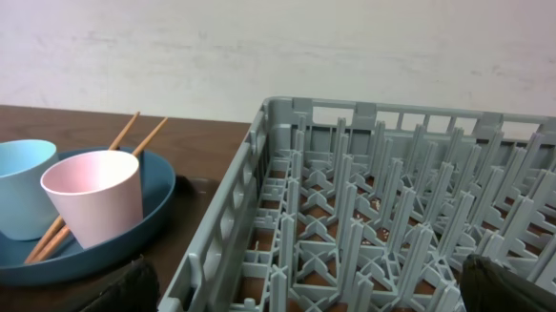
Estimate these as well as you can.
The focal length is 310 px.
Q: Tell me how much farther the gripper must advance to line up with the dark blue plate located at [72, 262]. Give it in cm.
A: 12.2 cm
Q: How far must I translate sideways so my jaws align with the dark blue plate? Give it in cm.
A: Left by 18.7 cm
Q: Would moving the gripper 10 cm in its pointing direction leave it still before the light blue cup located at [29, 156]?
A: Yes
Q: Horizontally speaking, is the light blue cup located at [29, 156] right of the tool tip?
A: No
Q: On which side, left or right, of the fingers is the pale pink cup located at [90, 182]?
A: Left
